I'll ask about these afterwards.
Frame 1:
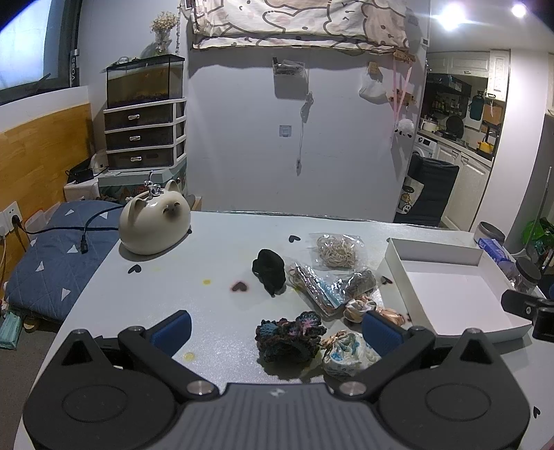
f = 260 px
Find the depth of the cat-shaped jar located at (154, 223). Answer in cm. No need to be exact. Roughly 47 cm.
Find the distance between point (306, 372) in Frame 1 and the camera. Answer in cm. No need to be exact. Roughly 32 cm.
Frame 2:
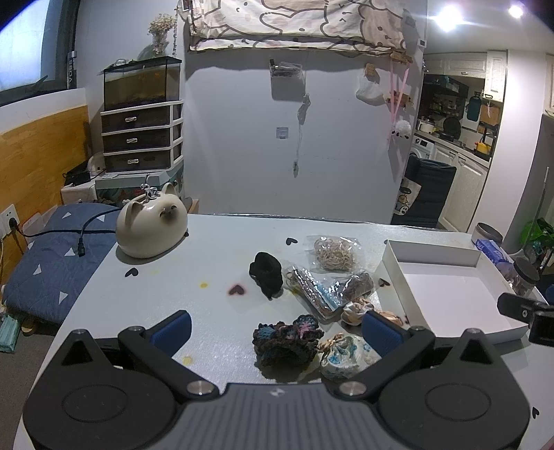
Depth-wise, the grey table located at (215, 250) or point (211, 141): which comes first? The grey table located at (215, 250).
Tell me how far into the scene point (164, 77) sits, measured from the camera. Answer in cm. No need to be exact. Roughly 75 cm.
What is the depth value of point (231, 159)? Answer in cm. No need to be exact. Roughly 117 cm.
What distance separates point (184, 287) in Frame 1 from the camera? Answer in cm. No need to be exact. Roughly 43 cm.
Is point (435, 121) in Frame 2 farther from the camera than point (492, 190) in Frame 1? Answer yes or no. Yes.
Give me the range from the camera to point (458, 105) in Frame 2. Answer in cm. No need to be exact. Roughly 212 cm.
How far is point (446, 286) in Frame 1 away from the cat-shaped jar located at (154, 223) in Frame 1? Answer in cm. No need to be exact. Roughly 63 cm.
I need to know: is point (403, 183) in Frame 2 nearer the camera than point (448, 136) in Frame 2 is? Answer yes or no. Yes.
